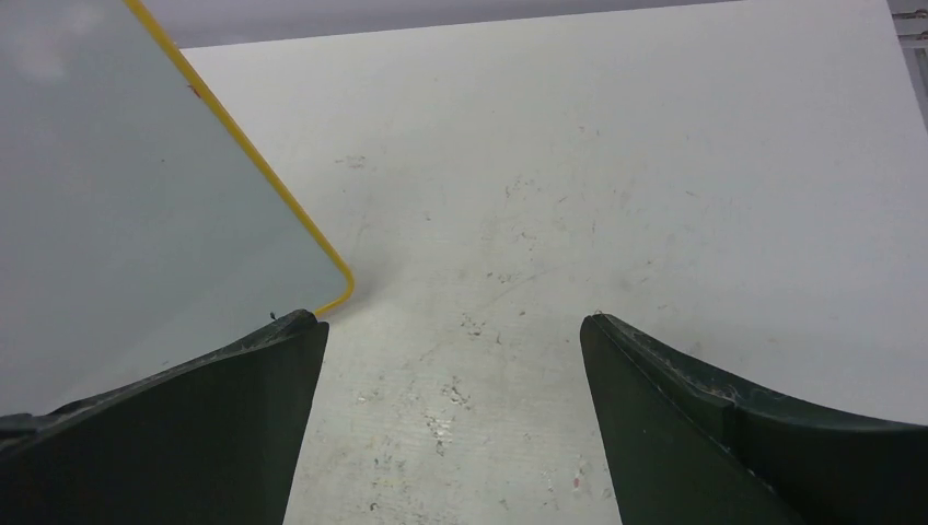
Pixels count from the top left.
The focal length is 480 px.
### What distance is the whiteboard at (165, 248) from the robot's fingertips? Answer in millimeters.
about 275 millimeters

